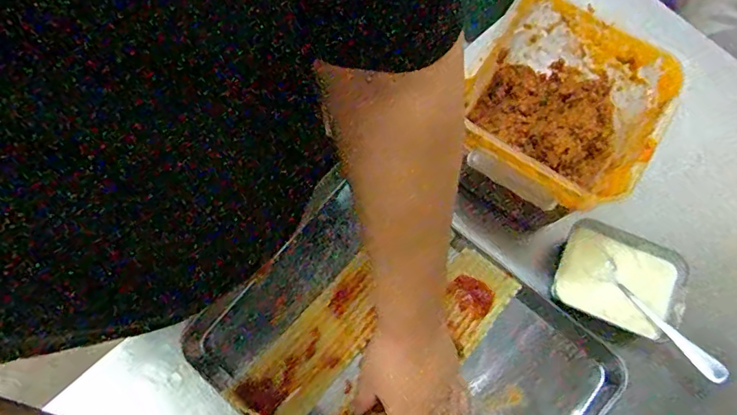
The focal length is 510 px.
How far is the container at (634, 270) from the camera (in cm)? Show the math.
Opposite edges: (558, 262), (684, 311)
True size ≈ 14.9 cm
Apparent size = √((684 - 558)² + (311 - 262)²) = 135 px
Distance from the camera = focal length · true size / apparent size = 510 · 14.9 / 135 = 56.3 cm
